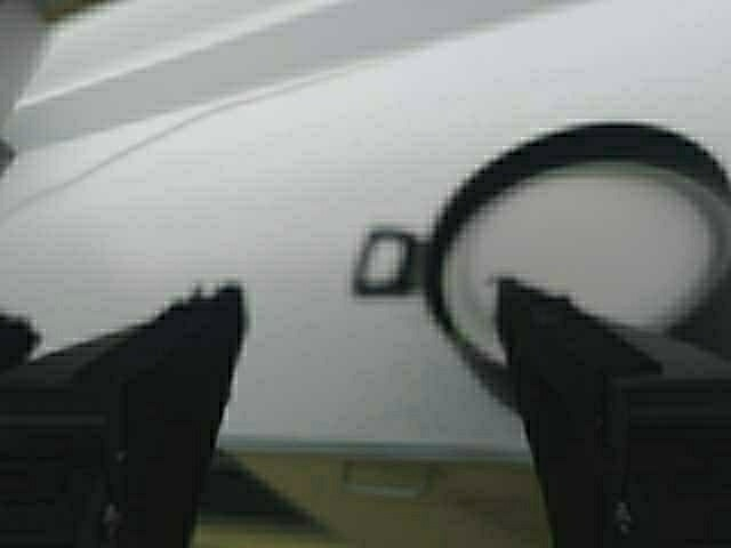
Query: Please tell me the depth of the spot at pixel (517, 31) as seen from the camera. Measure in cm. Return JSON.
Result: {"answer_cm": 80.6}
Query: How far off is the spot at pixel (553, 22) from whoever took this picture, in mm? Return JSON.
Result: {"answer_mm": 789}
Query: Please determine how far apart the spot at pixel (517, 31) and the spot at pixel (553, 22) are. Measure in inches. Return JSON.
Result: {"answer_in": 1.6}
